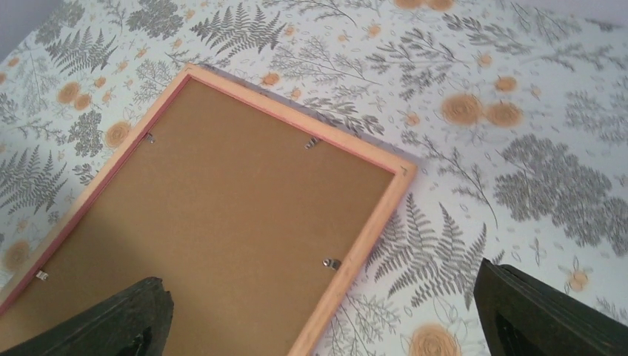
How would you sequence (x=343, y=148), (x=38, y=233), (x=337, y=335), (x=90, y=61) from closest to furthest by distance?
(x=337, y=335) → (x=343, y=148) → (x=38, y=233) → (x=90, y=61)

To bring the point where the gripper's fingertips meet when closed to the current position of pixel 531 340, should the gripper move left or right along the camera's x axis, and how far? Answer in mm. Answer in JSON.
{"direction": "right", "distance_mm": 49}

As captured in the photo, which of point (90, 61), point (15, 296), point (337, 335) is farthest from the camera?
point (90, 61)

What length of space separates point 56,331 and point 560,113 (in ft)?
1.318

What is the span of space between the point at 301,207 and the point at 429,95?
7.43 inches

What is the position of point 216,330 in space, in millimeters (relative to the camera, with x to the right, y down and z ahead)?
(-97, 147, 311)

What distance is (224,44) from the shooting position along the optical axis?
1.499 feet

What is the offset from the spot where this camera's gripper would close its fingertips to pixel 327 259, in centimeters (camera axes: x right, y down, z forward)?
(1.0, 4.2, 21.1)

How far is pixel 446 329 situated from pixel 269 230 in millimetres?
188

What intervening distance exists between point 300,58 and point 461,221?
278mm

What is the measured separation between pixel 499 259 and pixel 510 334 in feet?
0.757

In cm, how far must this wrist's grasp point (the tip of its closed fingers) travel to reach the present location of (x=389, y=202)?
21.7

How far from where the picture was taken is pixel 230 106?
40.2 centimetres

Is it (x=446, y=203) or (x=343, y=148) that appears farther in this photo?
(x=343, y=148)

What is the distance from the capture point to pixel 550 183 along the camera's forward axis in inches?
11.54

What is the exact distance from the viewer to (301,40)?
427 mm

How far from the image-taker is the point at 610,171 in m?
0.286

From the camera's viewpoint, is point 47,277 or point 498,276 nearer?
point 498,276

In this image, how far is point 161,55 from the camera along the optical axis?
0.479 meters

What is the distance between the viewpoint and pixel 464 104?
1.119ft

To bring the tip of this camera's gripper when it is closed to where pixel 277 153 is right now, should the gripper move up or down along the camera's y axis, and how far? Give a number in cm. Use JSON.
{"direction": "up", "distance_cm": 6.4}

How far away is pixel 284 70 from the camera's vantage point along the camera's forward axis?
1.360ft

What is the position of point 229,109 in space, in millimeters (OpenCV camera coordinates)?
(-108, -90, 400)

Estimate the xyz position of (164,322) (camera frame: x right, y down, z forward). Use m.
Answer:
(-0.045, 0.042, 0.093)

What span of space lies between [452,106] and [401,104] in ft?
0.178

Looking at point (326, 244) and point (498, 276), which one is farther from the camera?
point (326, 244)

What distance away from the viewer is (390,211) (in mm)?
299
